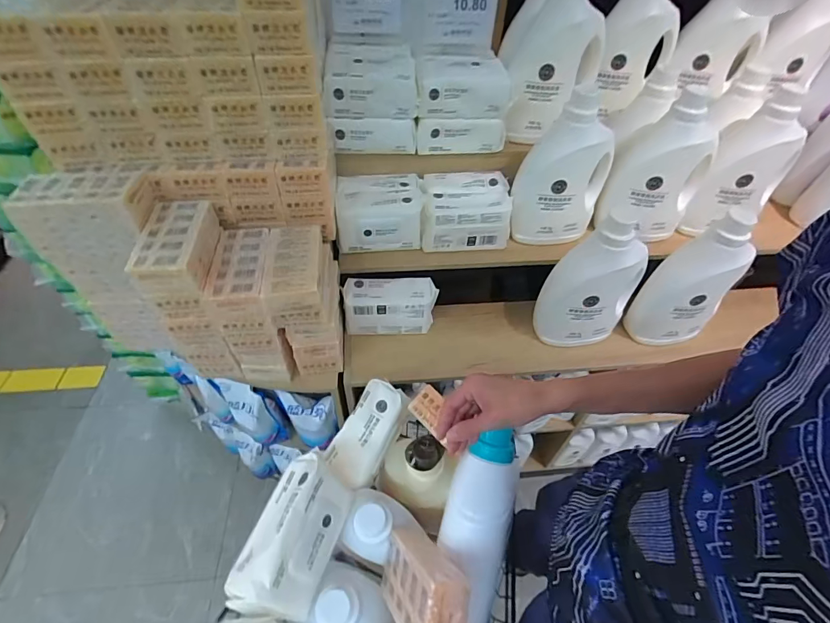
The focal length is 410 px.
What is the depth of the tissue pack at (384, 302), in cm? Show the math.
Opposite edges: (343, 305), (435, 303)
Real size: about 20.1 cm
Apparent size = sqrt((435 - 343)^2 + (305 - 303)^2) = 92 px
Depth = focal length * real size / apparent size = 410 * 20.1 / 92 = 89.6 cm
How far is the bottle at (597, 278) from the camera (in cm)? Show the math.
Opposite edges: (629, 211), (557, 346)
Real size: about 30.6 cm
Apparent size = sqrt((629 - 557)^2 + (346 - 211)^2) = 153 px
Depth = focal length * real size / apparent size = 410 * 30.6 / 153 = 82.0 cm
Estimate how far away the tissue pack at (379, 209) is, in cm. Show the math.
Opposite edges: (335, 213), (421, 213)
Real size: about 18.7 cm
Apparent size = 421 - 335 = 86 px
Depth = focal length * real size / apparent size = 410 * 18.7 / 86 = 89.2 cm
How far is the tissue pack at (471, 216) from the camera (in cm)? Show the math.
Opposite edges: (422, 210), (511, 210)
Real size: about 19.9 cm
Apparent size = 511 - 422 = 89 px
Depth = focal length * real size / apparent size = 410 * 19.9 / 89 = 91.7 cm
